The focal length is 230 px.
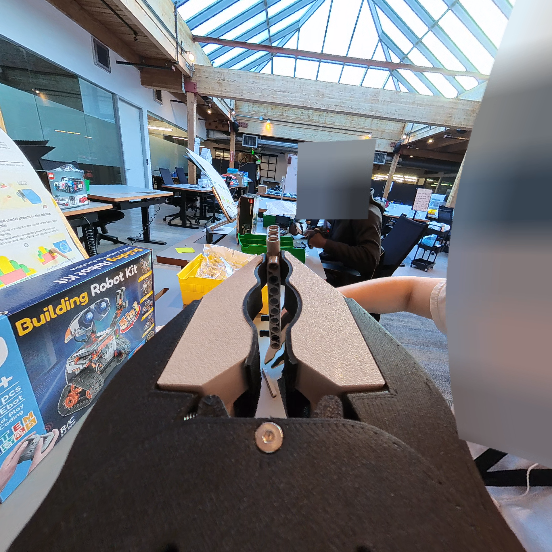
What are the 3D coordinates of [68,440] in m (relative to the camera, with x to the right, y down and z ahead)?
(-0.302, 0.240, 0.337)

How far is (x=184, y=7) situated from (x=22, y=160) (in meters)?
7.19

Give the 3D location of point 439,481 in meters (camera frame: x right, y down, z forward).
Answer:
(0.031, 0.039, 0.044)

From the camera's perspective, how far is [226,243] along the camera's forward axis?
1.30 meters

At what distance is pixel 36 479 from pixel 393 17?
7.81 meters

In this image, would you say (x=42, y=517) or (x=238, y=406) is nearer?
(x=42, y=517)

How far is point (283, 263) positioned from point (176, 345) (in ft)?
0.22

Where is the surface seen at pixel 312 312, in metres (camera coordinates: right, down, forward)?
(0.014, 0.014, 0.089)

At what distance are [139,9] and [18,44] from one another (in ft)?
5.89

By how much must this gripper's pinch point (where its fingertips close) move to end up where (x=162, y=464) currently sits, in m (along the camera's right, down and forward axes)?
(-0.022, 0.052, -0.107)

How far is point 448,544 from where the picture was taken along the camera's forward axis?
0.04 m

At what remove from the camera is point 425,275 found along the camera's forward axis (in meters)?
3.64

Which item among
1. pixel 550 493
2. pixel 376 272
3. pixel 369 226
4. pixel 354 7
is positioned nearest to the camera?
pixel 550 493

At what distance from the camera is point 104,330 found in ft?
1.24

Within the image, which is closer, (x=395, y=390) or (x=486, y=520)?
(x=486, y=520)

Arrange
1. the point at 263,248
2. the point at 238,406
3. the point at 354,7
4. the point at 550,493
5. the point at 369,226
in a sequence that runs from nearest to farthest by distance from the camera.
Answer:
the point at 550,493, the point at 238,406, the point at 263,248, the point at 369,226, the point at 354,7

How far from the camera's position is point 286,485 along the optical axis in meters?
0.04

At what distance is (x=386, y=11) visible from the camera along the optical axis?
4830 millimetres

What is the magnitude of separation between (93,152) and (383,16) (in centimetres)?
681.2

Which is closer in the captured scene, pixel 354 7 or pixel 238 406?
pixel 238 406

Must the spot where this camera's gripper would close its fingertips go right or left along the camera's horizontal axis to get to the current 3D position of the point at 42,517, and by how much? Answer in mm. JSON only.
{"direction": "left", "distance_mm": 43}

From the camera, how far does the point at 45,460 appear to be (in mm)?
313

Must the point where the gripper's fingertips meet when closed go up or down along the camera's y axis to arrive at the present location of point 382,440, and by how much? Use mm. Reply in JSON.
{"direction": "down", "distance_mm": 50}

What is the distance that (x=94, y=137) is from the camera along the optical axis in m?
4.72

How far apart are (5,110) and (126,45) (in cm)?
322.2

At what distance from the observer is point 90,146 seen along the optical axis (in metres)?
4.68

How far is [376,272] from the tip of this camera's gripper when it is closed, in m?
1.35
